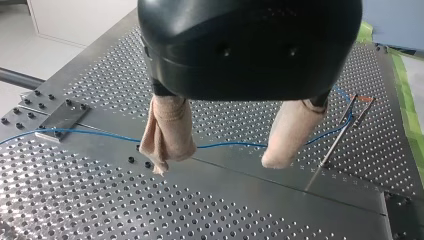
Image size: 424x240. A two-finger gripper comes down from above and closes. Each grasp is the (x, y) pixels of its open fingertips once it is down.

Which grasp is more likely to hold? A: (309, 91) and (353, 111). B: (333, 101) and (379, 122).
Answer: B

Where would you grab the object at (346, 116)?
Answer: [[348, 101], [365, 123]]

